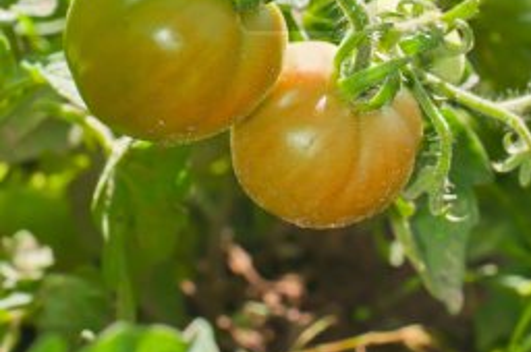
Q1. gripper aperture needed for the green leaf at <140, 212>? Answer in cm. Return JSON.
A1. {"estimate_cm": 3.4}

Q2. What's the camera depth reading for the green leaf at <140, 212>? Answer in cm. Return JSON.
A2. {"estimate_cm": 90.6}

